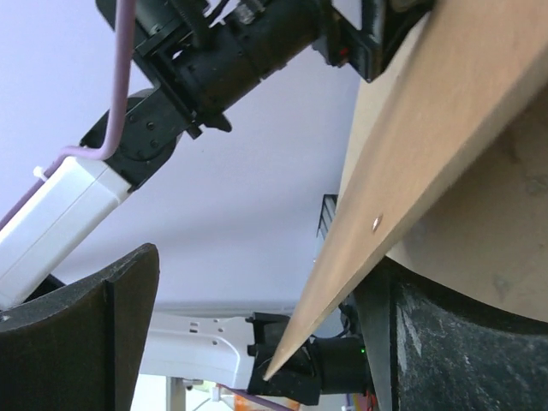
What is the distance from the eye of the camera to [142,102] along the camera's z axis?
271 mm

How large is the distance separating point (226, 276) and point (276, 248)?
12.0 cm

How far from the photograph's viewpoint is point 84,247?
66.4 cm

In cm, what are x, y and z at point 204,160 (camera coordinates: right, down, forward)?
(-11.1, -7.1, 58.6)

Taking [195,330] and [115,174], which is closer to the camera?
[115,174]

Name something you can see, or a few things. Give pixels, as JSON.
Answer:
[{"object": "panel", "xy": [419, 145]}]

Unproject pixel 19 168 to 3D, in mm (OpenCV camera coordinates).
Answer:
(-399, -58, 561)

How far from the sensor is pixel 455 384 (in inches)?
2.80

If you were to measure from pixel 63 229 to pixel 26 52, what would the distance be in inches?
12.35

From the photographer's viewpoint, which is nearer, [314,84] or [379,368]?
[379,368]

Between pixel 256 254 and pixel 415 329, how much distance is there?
0.63m

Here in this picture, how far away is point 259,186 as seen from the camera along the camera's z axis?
62.4 cm

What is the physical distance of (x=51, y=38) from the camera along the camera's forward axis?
46.6 centimetres

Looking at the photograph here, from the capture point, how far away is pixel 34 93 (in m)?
0.50

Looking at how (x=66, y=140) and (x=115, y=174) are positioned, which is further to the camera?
(x=66, y=140)

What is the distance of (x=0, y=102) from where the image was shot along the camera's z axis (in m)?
0.50

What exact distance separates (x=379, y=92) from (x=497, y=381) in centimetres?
41.2

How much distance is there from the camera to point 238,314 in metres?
0.80
